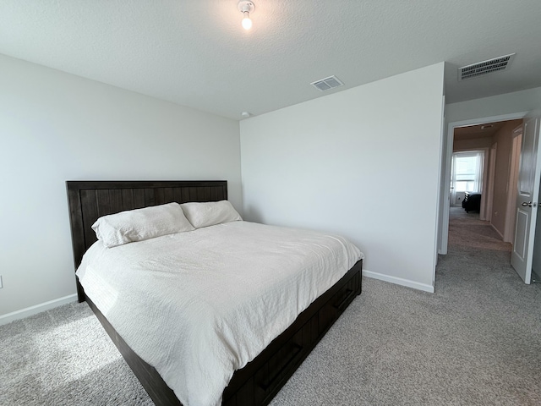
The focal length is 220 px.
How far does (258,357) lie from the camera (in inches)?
44.5

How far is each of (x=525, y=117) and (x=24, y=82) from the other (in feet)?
18.2

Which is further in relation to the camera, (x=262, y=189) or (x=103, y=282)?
(x=262, y=189)

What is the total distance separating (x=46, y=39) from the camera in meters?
1.68

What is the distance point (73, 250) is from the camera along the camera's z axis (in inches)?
87.8

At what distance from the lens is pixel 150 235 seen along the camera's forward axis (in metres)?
2.22

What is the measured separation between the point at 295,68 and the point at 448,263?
11.0 feet

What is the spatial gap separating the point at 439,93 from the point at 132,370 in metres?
3.45

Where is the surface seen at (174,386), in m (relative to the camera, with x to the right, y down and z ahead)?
(-0.44, 0.84, 1.00)

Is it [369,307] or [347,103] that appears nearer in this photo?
[369,307]

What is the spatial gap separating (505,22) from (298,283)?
2.41 m

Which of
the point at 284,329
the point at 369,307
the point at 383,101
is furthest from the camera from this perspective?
the point at 383,101

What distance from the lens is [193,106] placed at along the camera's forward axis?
315 cm

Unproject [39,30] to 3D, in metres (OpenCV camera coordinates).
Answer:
(-1.68, -1.25, 1.59)

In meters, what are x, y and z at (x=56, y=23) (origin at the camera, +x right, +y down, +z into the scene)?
(-1.49, -1.25, 1.52)

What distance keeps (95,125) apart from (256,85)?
1818 mm

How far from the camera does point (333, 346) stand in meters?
1.64

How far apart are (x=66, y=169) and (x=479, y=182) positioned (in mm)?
11865

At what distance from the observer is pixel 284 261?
1.54 m

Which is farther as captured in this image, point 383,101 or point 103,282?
point 383,101

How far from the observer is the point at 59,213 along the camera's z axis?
2.20 meters

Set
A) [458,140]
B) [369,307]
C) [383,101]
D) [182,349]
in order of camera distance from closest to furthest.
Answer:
1. [182,349]
2. [369,307]
3. [383,101]
4. [458,140]

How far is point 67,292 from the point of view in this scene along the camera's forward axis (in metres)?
2.28
